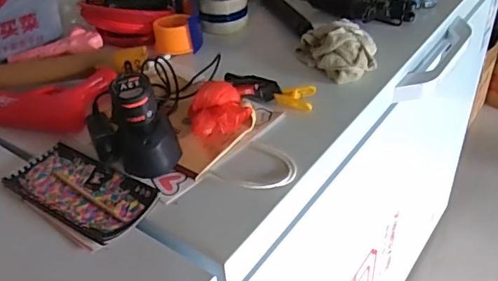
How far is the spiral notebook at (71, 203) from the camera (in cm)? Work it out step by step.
Edge pixels: (32, 158), (128, 230)
True size ≈ 13.6 cm
Size in the image = √((128 - 32)² + (230 - 158)²) = 120 px
Focal length ≈ 490 px
Distance from the camera = focal length × true size / size in the image = 490 × 13.6 / 120 = 55.5 cm
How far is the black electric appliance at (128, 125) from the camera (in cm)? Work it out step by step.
Edge pixels: (114, 79), (161, 175)
True size ≈ 12.7 cm
Size in the image = √((161 - 114)² + (175 - 79)²) = 107 px
Distance from the camera = focal length × true size / size in the image = 490 × 12.7 / 107 = 58.2 cm
